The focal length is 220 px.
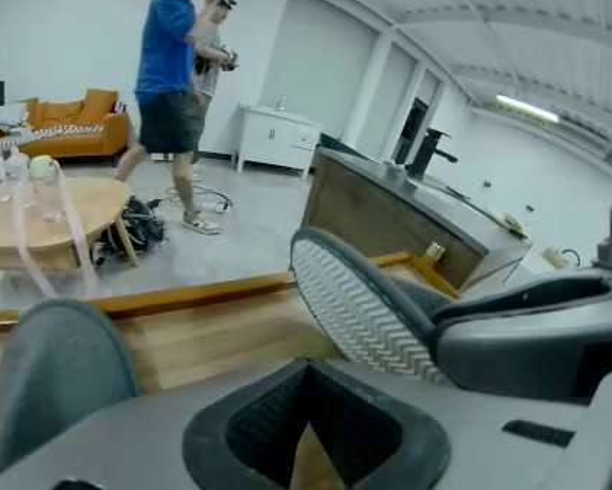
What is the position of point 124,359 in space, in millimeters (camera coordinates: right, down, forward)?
(-111, 69, 101)

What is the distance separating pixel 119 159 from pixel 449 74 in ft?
17.71

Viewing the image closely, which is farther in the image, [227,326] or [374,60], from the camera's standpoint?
[374,60]

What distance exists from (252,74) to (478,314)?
3163mm

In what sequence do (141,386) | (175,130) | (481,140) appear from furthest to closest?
(481,140) → (175,130) → (141,386)

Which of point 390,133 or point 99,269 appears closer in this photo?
point 99,269

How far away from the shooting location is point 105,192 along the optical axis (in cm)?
63.0

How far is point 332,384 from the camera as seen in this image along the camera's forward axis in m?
0.08

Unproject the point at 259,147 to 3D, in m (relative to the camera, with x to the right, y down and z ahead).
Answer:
(-0.554, -1.174, 2.498)

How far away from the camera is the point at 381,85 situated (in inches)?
124.08

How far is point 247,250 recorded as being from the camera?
4.448ft

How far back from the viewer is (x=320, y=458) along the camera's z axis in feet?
0.37

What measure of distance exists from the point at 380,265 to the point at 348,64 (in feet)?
12.17

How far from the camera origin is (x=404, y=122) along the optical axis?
3.63 meters

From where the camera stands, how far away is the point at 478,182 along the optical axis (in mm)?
3931

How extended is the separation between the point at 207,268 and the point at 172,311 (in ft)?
3.50

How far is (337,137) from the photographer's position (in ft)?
11.31

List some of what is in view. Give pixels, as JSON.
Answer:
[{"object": "ribbed-soled slipper", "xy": [364, 310]}]
